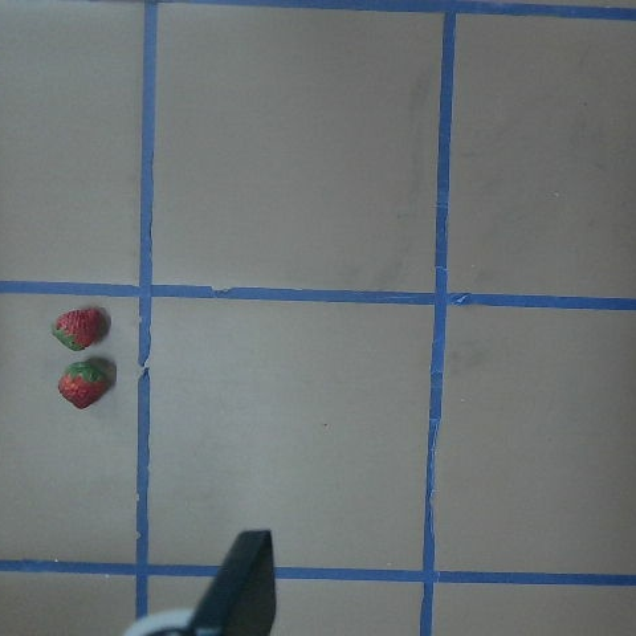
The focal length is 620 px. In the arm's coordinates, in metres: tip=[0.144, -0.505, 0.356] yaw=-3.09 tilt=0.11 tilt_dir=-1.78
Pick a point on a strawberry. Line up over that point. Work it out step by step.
Strawberry: at (80, 327)
Where the gripper would land: (417, 391)
Gap right in the picture: about -0.263 m
Gap up in the picture: about 0.058 m
Picture right, in the arm's axes = (cos(yaw), sin(yaw)) = (cos(-3.09), sin(-3.09)) = (-0.999, -0.052)
Picture up, in the arm's axes = (-sin(yaw), cos(yaw)) = (0.052, -0.999)
Move = gap right * picture right + gap up * picture up = -0.263 * (-0.999, -0.052) + 0.058 * (0.052, -0.999) = (0.266, -0.044) m
Goal = tip + move = (0.144, -0.505) + (0.266, -0.044) = (0.410, -0.549) m
Length of the move = sqrt(0.266^2 + (-0.044)^2) = 0.270 m
Lined up before moving (within 0.02 m)? 0.270 >= 0.02, so no
